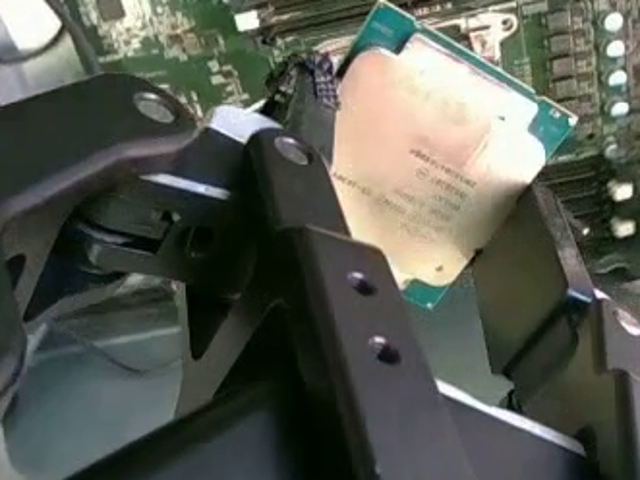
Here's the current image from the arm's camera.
- How far away does the surface at 72,161 sit from the point where this was shot?
A: 343 millimeters
B: 178 millimeters
C: 92 millimeters
D: 48 millimeters
- C
- In this photo, does the surface at 428,401 lie less than 180 millimeters from the point the shot was taken from?
A: No
B: Yes
- B
- Determine whether the surface at 627,268 is positioned farther from the camera than the surface at 76,229.
A: No
B: Yes
- B
- Distance from the surface at 544,450 to the surface at 72,161?
A: 66 millimeters
B: 21 millimeters
C: 117 millimeters
D: 37 millimeters
- A
- I'd like the distance from the camera to the surface at 289,424.
A: 77 millimeters
B: 140 millimeters
- A
- how far away is the surface at 289,424 from the surface at 627,268
A: 320 millimeters
B: 157 millimeters
C: 224 millimeters
D: 110 millimeters
- A
- Figure out whether the surface at 62,64 or the surface at 544,450 is nearer the camera.
A: the surface at 62,64
B: the surface at 544,450
- B
- What's the spatial distance between the surface at 62,64 and the surface at 76,229?
A: 589 millimeters
B: 288 millimeters
- B
